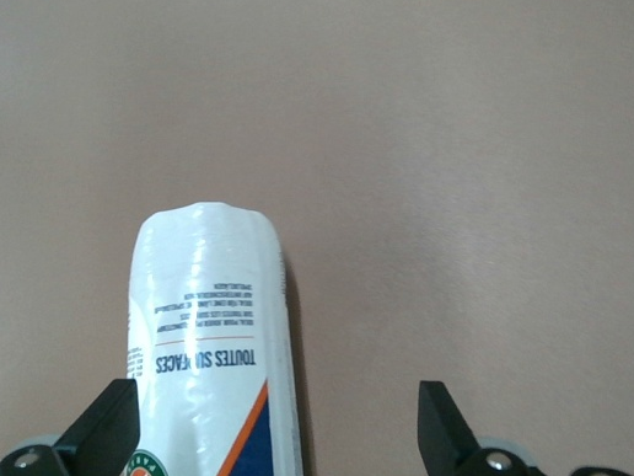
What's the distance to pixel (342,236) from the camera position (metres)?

0.264

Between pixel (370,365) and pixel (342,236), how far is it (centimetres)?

7.0

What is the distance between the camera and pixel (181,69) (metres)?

0.337

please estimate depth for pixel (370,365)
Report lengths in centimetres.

24.0

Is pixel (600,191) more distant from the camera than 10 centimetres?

yep

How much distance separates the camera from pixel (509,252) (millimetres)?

236

